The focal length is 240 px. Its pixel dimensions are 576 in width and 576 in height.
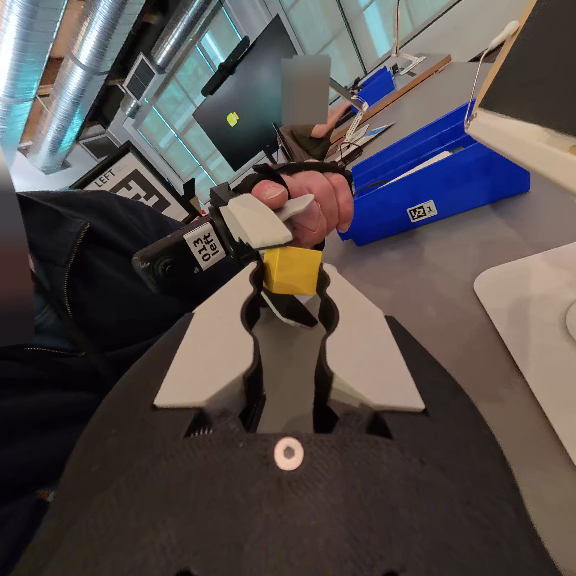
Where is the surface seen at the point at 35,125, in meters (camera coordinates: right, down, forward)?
(-3.814, -2.462, 3.656)

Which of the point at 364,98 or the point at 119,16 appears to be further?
the point at 119,16

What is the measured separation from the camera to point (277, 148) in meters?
3.695

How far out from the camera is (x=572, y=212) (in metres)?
0.283

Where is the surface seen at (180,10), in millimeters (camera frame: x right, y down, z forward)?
(-1491, -3865, 3360)

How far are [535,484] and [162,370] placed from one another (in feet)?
0.805

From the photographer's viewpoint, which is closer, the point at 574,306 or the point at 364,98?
the point at 574,306

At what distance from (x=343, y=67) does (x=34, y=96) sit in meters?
4.241

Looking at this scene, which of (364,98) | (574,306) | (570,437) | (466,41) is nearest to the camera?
(570,437)

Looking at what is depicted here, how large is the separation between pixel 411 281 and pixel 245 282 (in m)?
0.313

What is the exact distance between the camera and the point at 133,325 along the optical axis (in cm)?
35.7

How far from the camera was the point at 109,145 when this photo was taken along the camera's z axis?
16.064ft

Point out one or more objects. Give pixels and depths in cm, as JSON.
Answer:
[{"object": "grey table", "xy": [436, 280], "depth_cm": 32.7}, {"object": "white tray", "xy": [529, 312], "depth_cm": 23.2}, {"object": "dark sleeve", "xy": [93, 249], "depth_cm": 34.3}, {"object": "seated person", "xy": [308, 137], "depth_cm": 206.1}, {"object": "blue bin", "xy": [436, 193], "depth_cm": 37.9}, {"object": "dark monitor", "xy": [249, 109], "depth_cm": 335.8}]

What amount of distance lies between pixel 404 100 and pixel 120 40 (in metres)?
3.482

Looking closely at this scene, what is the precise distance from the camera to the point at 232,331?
0.085 meters

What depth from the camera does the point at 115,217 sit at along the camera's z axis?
368mm

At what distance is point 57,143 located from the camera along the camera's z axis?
362.9cm

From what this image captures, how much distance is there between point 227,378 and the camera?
0.068m
